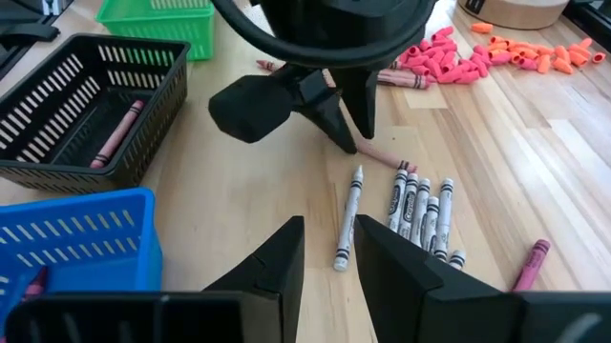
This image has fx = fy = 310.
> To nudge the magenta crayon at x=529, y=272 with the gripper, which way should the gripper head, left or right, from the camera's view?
right
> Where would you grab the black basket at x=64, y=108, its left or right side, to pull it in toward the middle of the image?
right
